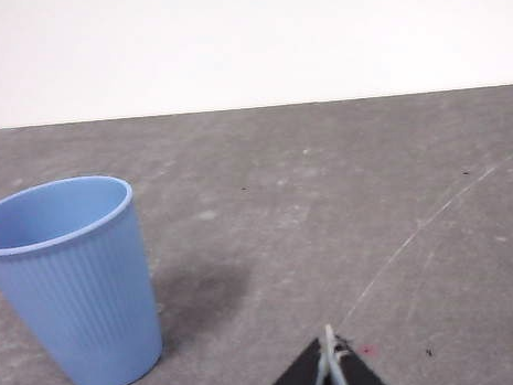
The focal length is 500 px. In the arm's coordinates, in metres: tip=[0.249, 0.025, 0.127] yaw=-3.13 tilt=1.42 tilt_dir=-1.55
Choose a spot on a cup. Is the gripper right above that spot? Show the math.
Cup: at (72, 280)
Where the gripper would land: below the picture
Error right in the picture ≈ -0.128 m
Error up in the picture ≈ 0.102 m
Picture right, in the arm's axes = (cos(yaw), sin(yaw)) = (cos(-3.13), sin(-3.13)) = (-1.000, -0.012)
Picture up, in the arm's axes = (-sin(yaw), cos(yaw)) = (0.012, -1.000)
Move = error right * picture right + error up * picture up = -0.128 * (-1.000, -0.012) + 0.102 * (0.012, -1.000) = (0.129, -0.100) m
Goal = tip + move = (0.249, 0.025) + (0.129, -0.100) = (0.378, -0.075) m
Length of the move = sqrt(0.129^2 + (-0.100)^2) = 0.163 m
Lined up (within 0.02 m)? 0.163 >= 0.02, so no
